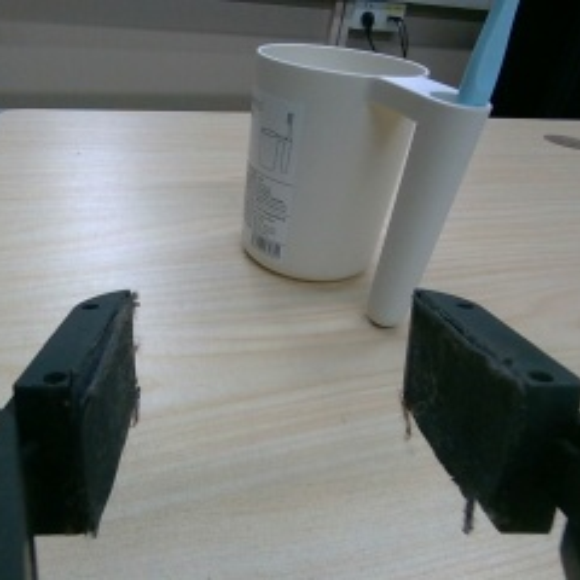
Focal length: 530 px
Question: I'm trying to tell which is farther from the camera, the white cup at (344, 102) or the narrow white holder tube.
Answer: white cup

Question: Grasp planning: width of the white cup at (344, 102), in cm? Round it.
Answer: 9

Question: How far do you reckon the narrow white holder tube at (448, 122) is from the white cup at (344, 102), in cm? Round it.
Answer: 4

